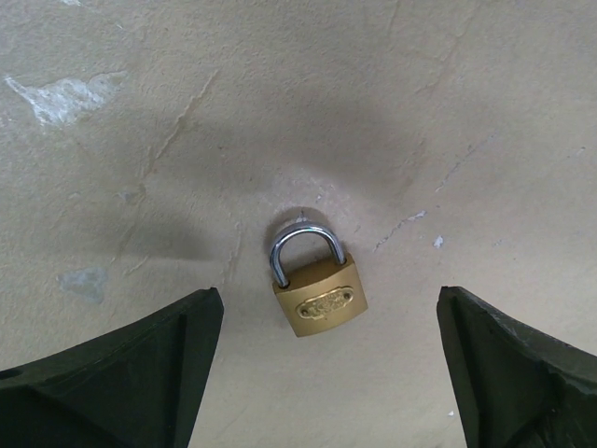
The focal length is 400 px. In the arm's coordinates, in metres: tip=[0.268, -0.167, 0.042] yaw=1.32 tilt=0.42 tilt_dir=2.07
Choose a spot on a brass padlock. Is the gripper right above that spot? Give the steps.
Brass padlock: at (320, 293)
Spot straight below the gripper: (310, 247)
Offset right in the picture ≈ 0.001 m
Offset up in the picture ≈ -0.016 m
Picture right, in the arm's axes = (cos(yaw), sin(yaw)) = (cos(1.32), sin(1.32)) = (0.248, 0.969)
Picture up, in the arm's axes = (-sin(yaw), cos(yaw)) = (-0.969, 0.248)
Move = offset right * picture right + offset up * picture up = 0.001 * (0.248, 0.969) + (-0.016) * (-0.969, 0.248) = (0.016, -0.003) m
Goal = tip + move = (0.268, -0.167) + (0.016, -0.003) = (0.284, -0.170) m
Distance to move = sqrt(0.016^2 + (-0.003)^2) = 0.016 m
Lined up (within 0.02 m)? 0.016 < 0.02, so yes
